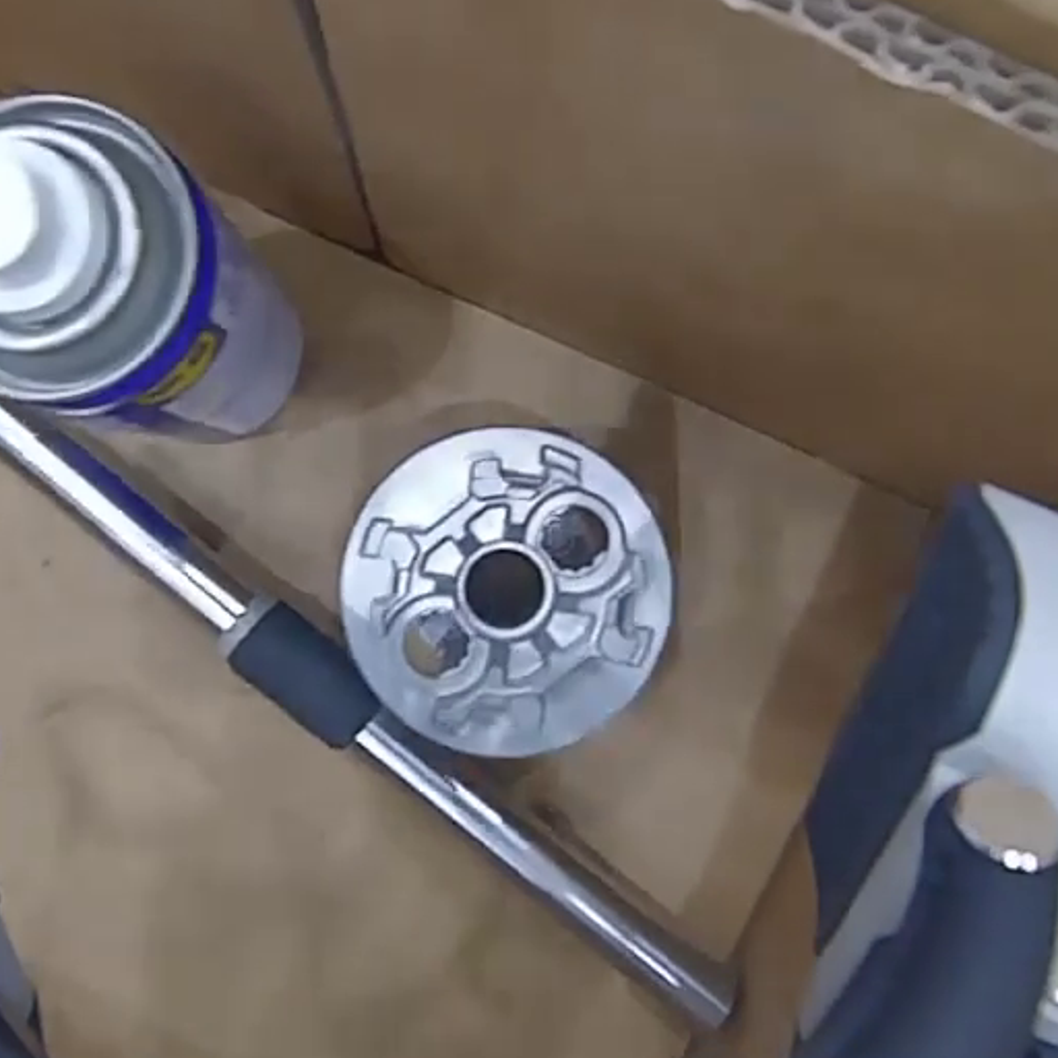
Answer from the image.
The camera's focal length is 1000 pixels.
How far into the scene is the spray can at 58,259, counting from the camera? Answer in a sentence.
The depth at the spray can at 58,259 is 0.13 m.
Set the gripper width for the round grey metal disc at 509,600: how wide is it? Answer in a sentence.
In reality, the round grey metal disc at 509,600 is 0.07 m wide.
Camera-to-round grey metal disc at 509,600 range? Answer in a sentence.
The round grey metal disc at 509,600 appears at a camera distance of 0.21 m.
